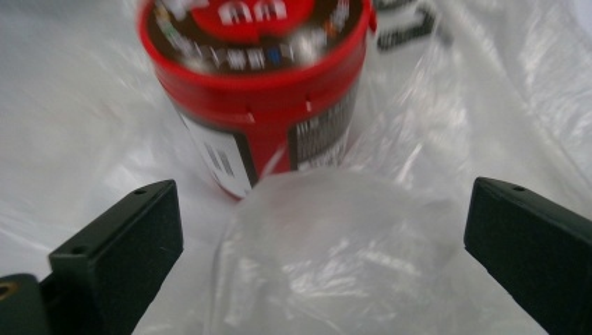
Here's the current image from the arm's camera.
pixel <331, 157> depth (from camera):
11.1 cm.
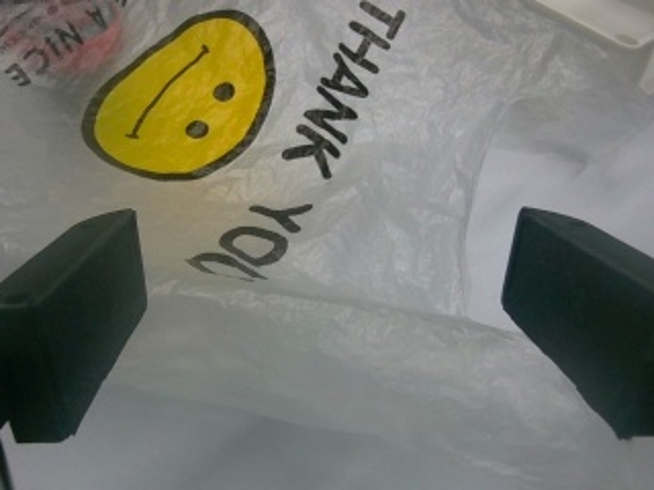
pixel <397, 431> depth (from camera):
20.9 cm.
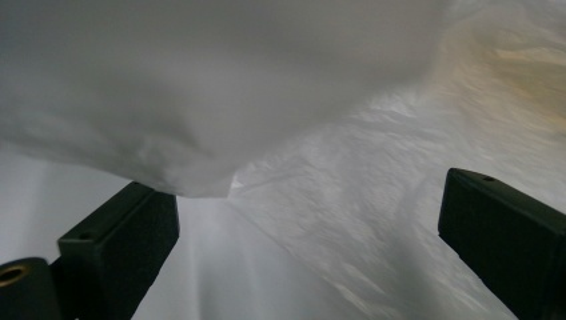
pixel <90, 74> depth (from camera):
18.7 cm.
